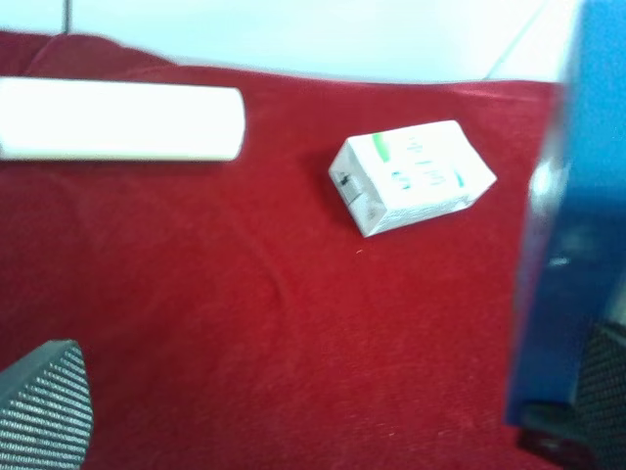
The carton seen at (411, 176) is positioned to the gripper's right.
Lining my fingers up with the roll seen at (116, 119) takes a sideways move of 12.5 cm left.
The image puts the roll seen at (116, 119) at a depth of 37.5 cm.
